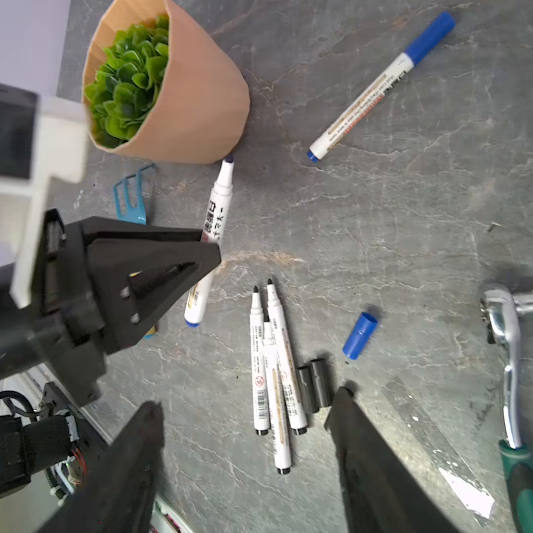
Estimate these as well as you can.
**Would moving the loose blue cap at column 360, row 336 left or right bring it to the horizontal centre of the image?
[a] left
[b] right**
a

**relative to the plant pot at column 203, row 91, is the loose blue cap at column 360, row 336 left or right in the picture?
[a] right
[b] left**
a

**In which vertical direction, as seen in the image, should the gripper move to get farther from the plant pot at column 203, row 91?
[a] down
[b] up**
a

